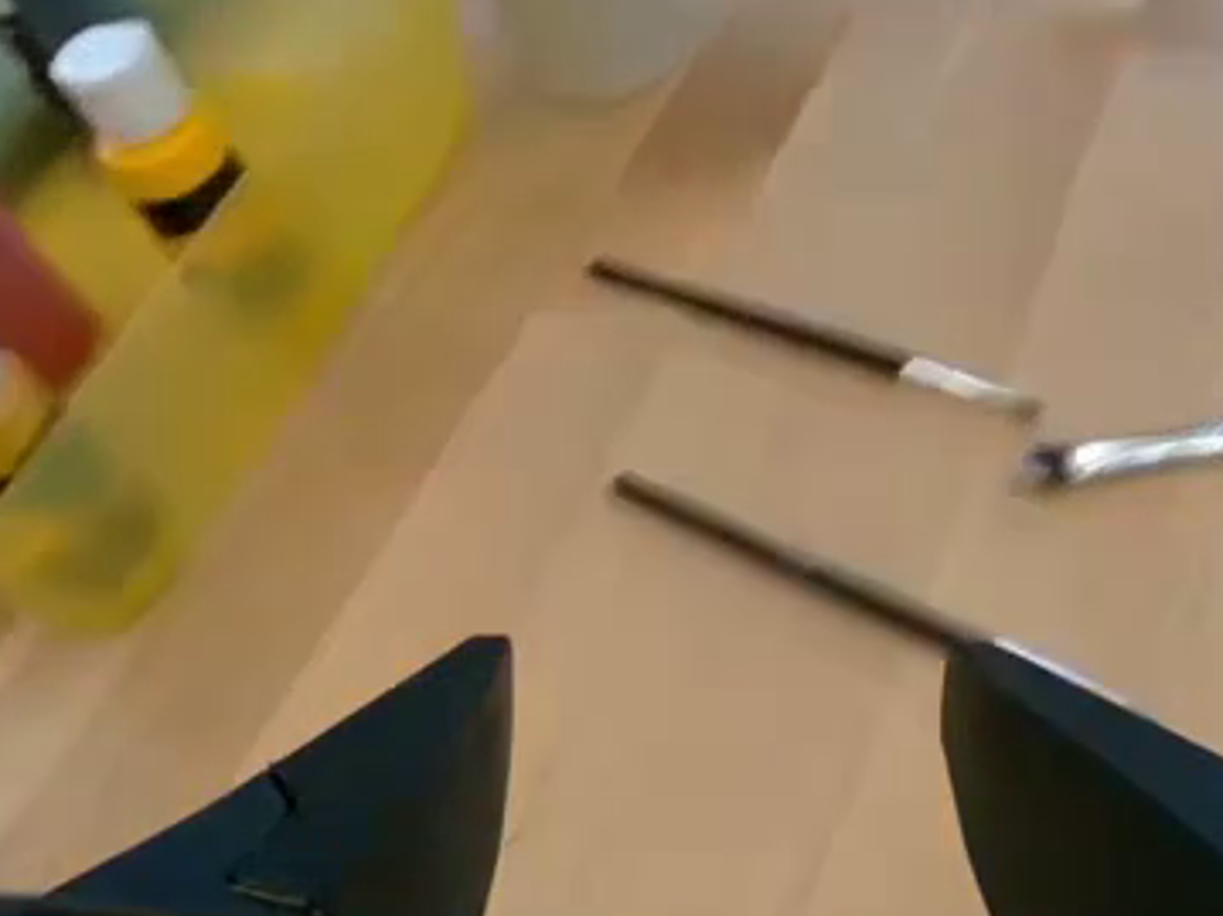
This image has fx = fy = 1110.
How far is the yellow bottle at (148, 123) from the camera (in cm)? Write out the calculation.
True size ≈ 3.0 cm
Endpoints: (100, 158), (192, 93)
Apparent size = sqrt((192 - 100)^2 + (158 - 93)^2) = 113 px
Distance = focal length * true size / apparent size = 1110 * 3.0 / 113 = 29.5 cm
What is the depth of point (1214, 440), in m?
0.266
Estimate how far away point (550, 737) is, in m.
0.262
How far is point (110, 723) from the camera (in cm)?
28.8
